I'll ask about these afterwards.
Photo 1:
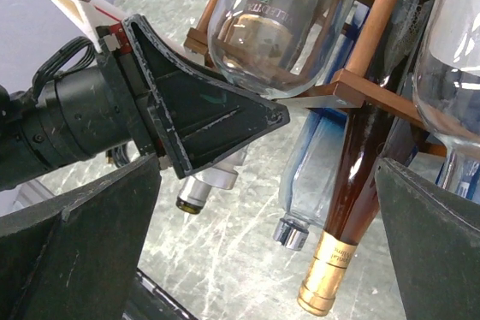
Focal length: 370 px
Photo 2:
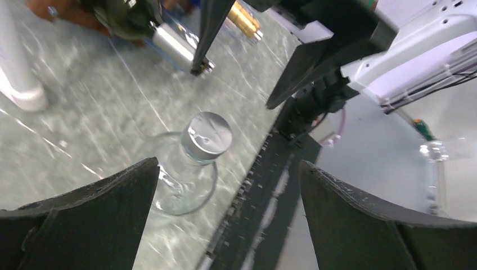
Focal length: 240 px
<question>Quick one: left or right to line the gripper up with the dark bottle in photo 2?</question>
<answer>left</answer>
